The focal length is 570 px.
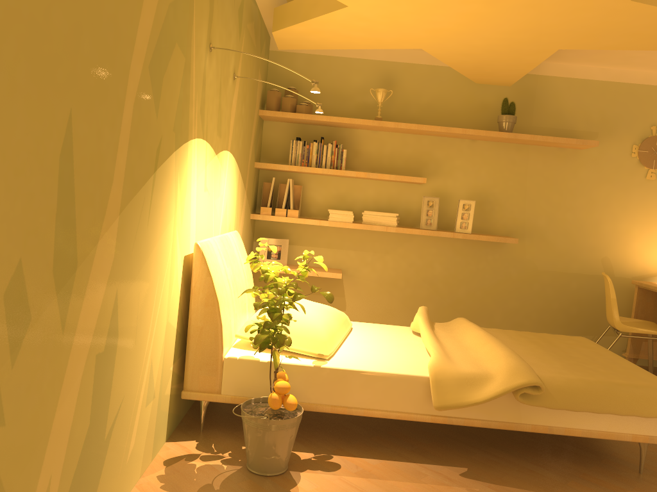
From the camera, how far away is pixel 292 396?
2.27m

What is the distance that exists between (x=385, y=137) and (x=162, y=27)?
114 inches

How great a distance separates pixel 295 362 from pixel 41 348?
1.40 metres

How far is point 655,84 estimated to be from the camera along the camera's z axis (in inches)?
181

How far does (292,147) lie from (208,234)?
5.38 ft

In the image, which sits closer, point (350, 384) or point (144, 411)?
point (144, 411)

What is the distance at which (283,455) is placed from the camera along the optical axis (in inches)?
90.8

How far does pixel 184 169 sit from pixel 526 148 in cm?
318

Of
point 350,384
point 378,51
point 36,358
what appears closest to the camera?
point 36,358

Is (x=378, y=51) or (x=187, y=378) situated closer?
(x=187, y=378)

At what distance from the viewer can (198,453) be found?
8.03 feet

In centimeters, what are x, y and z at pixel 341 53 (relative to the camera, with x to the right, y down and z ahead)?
(10, -156, 460)

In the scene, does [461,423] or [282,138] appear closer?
[461,423]

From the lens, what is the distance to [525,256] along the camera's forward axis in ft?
15.5

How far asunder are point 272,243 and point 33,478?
3.21 m

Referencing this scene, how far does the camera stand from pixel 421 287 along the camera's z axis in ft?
15.6

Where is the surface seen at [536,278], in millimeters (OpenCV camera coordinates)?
(1729, 274, 4725)

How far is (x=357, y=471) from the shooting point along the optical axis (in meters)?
2.41

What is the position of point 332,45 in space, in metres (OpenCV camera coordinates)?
(0.02, -1.33, 3.77)

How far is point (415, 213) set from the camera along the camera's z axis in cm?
470

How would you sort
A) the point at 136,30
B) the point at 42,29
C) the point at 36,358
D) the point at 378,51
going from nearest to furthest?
the point at 42,29, the point at 36,358, the point at 136,30, the point at 378,51

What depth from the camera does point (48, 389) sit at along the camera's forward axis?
1.38 metres

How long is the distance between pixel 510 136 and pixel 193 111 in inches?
108
